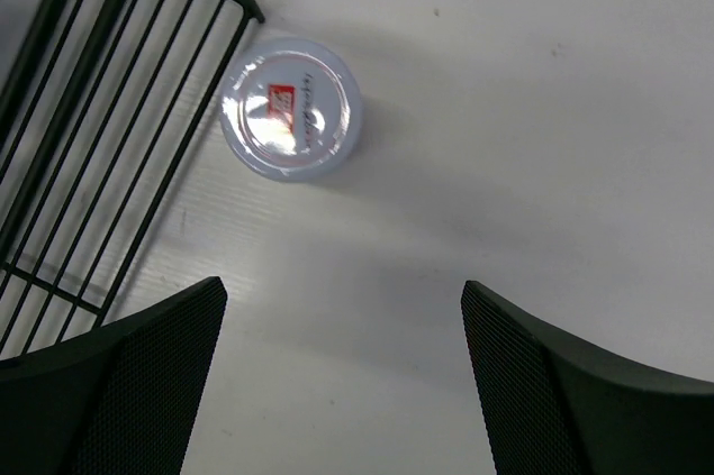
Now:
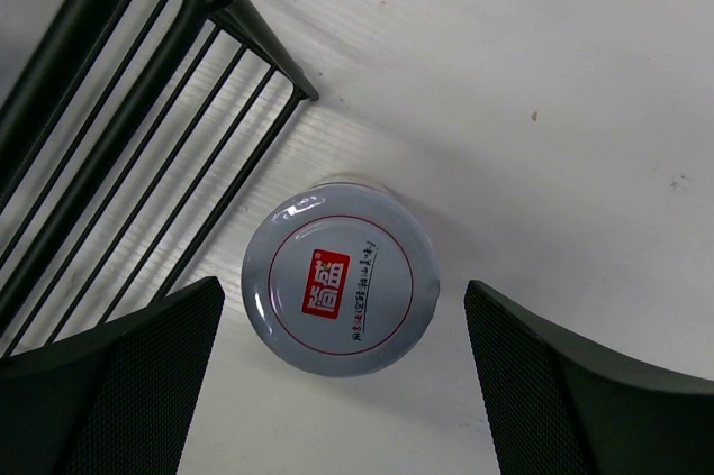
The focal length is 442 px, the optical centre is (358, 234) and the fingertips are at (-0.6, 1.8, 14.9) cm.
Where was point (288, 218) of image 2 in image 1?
[245, 77]
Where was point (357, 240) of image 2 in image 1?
[297, 72]
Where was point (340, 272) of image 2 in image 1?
[289, 99]
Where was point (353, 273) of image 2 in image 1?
[299, 99]
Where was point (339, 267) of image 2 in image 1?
[288, 96]
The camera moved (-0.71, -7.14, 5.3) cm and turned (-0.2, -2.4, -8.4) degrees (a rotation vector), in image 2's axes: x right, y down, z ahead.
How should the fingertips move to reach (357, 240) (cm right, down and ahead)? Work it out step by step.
Same point in image 1: (297, 72)
Lens distortion: small
Without the rotation = (297, 72) rotated by (0.2, 2.4, 8.4) degrees = (340, 65)
Parallax in y = 65 − 240 = -175 px
Pixels from centre = 65 − 234 = -169 px
Depth = (focal length × move down − pixels from centre × move ahead) ÷ parallax = (442 × (-7.14) − (-169) × 5.3) ÷ (-175) = (-3155.88 − (-895.7)) ÷ (-175) = -2260.18 ÷ (-175) = 12.9 cm
Right of the camera = (x − centre x) × depth ÷ focal length = (357 − 358) × 12.9 ÷ 442 = 0.0 cm
Down from the camera = (y − centre y) × depth ÷ focal length = (240 − 234) × 12.9 ÷ 442 = 0.2 cm
Offset = (right, down, depth) − fingertips = (0.0, 0.2, 12.9) − (-0.6, 1.8, 14.9) = (0.6, -1.6, -2.0) cm
Would closing now pinch that exact spot? no
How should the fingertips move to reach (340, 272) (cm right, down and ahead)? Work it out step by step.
Same point in image 1: (289, 99)
Lens distortion: small
Without the rotation = (289, 99) rotated by (0.2, 2.4, 8.4) degrees = (328, 91)
Parallax in y = 91 − 272 = -181 px
Pixels from centre = 91 − 234 = -143 px
Depth = (focal length × move down − pixels from centre × move ahead) ÷ parallax = (442 × (-7.14) − (-143) × 5.3) ÷ (-181) = (-3155.88 − (-757.9)) ÷ (-181) = -2397.98 ÷ (-181) = 13.2 cm
Right of the camera = (x − centre x) × depth ÷ focal length = (340 − 358) × 13.2 ÷ 442 = -0.5 cm
Down from the camera = (y − centre y) × depth ÷ focal length = (272 − 234) × 13.2 ÷ 442 = 1.1 cm
Offset = (right, down, depth) − fingertips = (-0.5, 1.1, 13.2) − (-0.6, 1.8, 14.9) = (0.1, -0.7, -1.7) cm
Would closing now pinch that exact spot? maybe
